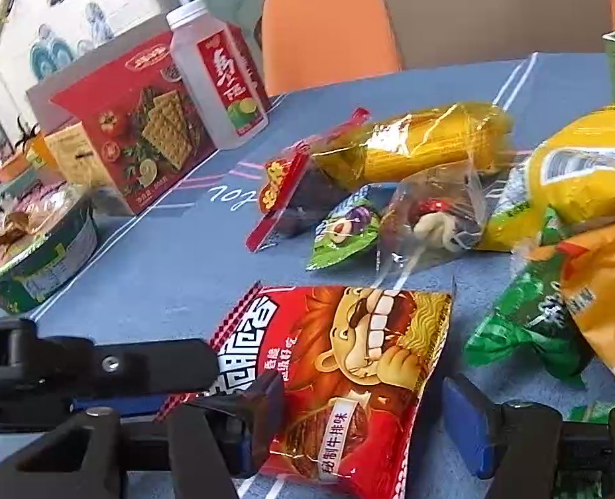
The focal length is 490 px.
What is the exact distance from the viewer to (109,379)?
0.466 ft

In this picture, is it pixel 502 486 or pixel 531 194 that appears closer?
pixel 502 486

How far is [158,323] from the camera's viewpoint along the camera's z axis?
0.957ft

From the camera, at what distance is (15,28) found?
6.341 feet

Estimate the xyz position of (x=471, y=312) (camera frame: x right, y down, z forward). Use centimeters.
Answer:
(6.8, 2.6, 19.7)

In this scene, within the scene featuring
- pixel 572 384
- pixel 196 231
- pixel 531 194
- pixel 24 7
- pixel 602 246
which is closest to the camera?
pixel 602 246

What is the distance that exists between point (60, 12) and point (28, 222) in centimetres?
178.7

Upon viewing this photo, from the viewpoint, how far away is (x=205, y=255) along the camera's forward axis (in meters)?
0.333

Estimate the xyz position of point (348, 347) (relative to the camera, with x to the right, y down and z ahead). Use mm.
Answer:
(13, 31, 155)

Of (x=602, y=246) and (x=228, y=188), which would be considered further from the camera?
(x=228, y=188)

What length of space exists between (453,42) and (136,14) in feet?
4.040

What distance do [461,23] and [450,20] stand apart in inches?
0.77

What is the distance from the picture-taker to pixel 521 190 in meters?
0.195

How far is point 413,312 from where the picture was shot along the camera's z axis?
6.18 inches

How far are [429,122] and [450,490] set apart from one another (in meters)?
0.187

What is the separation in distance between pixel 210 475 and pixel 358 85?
1.626ft

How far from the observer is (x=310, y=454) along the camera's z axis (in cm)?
13.9

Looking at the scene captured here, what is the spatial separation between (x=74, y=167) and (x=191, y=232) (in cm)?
19.2

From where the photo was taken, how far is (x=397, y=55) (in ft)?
2.718

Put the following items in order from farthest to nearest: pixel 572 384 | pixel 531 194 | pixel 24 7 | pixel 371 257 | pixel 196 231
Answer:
pixel 24 7 > pixel 196 231 > pixel 371 257 > pixel 531 194 > pixel 572 384

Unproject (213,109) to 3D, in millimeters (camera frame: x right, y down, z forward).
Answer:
(-98, -142, 483)

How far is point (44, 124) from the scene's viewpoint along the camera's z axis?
1.449ft

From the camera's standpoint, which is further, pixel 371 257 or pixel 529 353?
pixel 371 257
